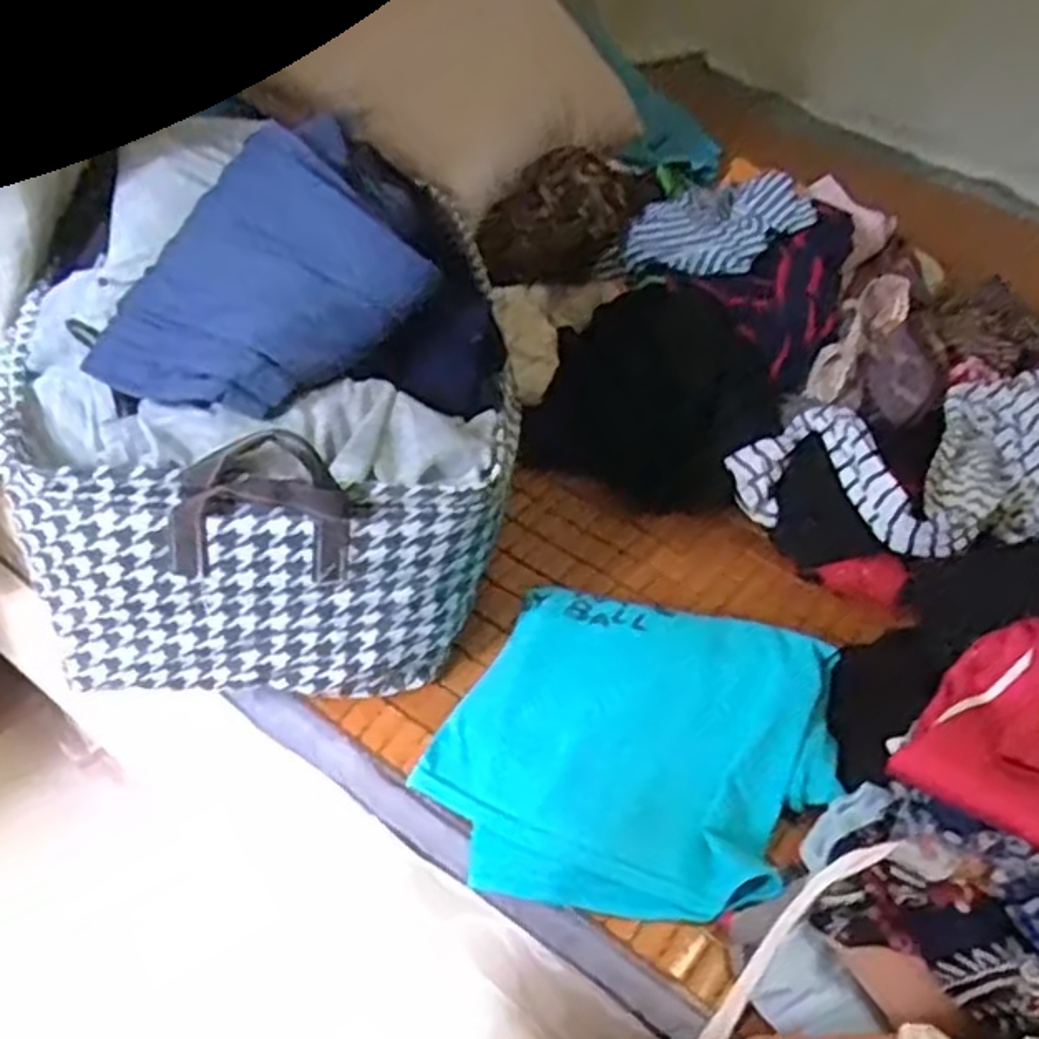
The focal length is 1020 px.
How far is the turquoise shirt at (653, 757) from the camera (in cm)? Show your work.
Edge pixels: (407, 781), (842, 784)
Physical span: about 29.1 cm
Span in the image = sqrt((842 - 407)^2 + (784 - 781)^2) = 435 px
Depth = focal length * physical span / span in the image = 1020 * 29.1 / 435 = 68.2 cm
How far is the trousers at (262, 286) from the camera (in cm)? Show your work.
Edge pixels: (337, 123), (112, 391)
Physical span: about 21.4 cm
Span in the image = sqrt((337 - 112)^2 + (391 - 123)^2) = 350 px
Depth = focal length * physical span / span in the image = 1020 * 21.4 / 350 = 62.4 cm
